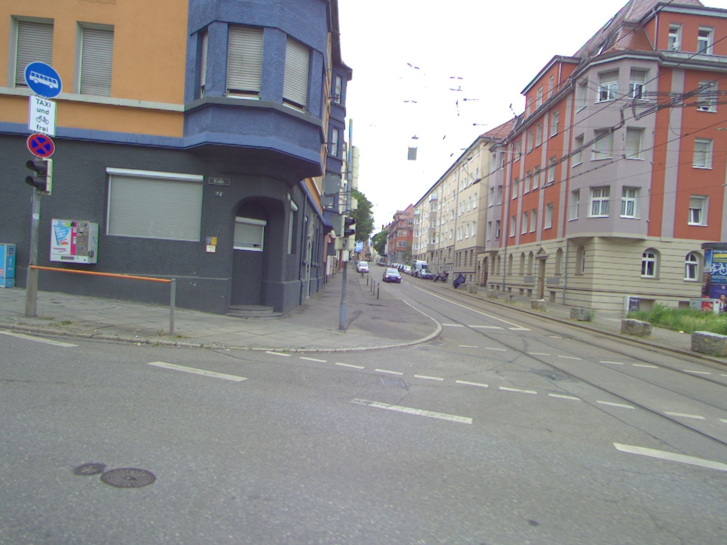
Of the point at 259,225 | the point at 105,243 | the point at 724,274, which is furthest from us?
the point at 724,274

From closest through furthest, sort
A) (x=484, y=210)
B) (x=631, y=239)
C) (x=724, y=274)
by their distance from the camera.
1. (x=724, y=274)
2. (x=631, y=239)
3. (x=484, y=210)

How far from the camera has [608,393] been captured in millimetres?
7219

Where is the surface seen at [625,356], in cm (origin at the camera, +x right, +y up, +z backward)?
(670, -208, -1108)

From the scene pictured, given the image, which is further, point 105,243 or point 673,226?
point 673,226

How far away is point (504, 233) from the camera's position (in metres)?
42.2

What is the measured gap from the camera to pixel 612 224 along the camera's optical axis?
2539cm

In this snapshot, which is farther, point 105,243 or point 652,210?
point 652,210

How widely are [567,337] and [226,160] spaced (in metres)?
11.5

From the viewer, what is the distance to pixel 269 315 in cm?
1275

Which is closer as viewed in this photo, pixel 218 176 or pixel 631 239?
pixel 218 176

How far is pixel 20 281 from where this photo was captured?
11977 millimetres

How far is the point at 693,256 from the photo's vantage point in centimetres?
2763

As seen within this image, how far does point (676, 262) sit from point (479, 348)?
71.8 feet

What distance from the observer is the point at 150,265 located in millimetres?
12148

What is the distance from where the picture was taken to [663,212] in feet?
85.1

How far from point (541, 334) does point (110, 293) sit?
1279 centimetres

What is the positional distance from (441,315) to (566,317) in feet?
20.7

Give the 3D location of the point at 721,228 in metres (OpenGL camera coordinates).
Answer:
(21.63, 2.56, -26.08)

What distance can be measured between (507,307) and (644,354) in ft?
45.8

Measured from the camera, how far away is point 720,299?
67.1 feet

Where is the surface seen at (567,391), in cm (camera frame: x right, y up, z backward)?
(327, -184, -699)

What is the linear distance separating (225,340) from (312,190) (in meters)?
12.4
